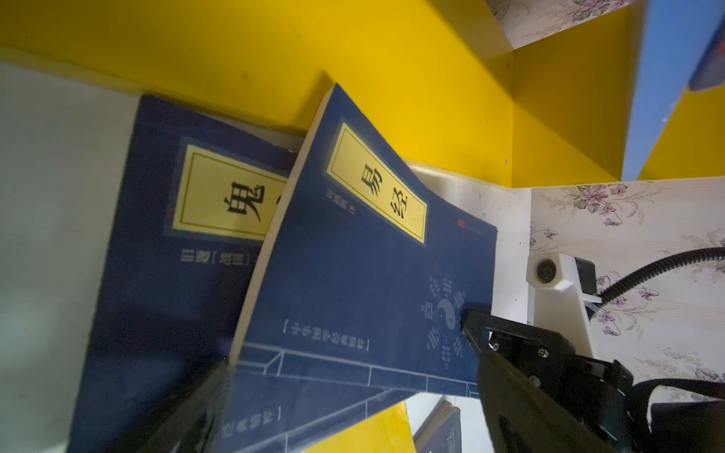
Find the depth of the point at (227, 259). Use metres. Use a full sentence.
Measured from the camera, the point at (227, 259) is 0.100 m away.
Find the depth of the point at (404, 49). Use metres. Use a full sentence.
Measured from the camera, the point at (404, 49) is 0.194 m away.
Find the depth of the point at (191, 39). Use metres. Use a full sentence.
Measured from the camera, the point at (191, 39) is 0.098 m away.
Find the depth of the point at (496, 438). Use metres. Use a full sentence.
Measured from the camera, the point at (496, 438) is 0.084 m away.
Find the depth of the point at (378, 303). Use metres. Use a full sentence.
Measured from the camera, the point at (378, 303) is 0.145 m away.
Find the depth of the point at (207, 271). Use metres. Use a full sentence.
Measured from the camera, the point at (207, 271) is 0.095 m away.
